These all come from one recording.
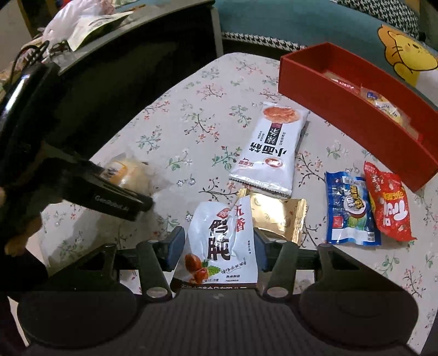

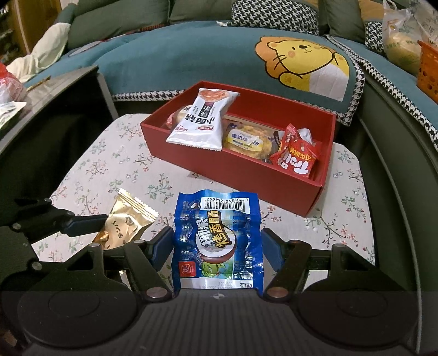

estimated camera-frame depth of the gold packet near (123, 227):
17.5 cm
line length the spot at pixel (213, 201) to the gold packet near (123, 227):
9.3 cm
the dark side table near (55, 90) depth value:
34.7 cm
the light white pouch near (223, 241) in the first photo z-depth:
13.1 cm
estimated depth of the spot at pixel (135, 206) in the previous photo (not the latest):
15.6 cm
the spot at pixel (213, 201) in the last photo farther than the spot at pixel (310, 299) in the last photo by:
10.3 cm
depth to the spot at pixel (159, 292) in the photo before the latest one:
5.6 cm
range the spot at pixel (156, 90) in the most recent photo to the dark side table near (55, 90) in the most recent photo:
27.6 cm
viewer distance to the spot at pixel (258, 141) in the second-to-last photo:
24.5 cm
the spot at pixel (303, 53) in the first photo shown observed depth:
27.9 cm
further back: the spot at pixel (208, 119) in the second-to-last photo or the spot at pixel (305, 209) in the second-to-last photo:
The spot at pixel (208, 119) in the second-to-last photo
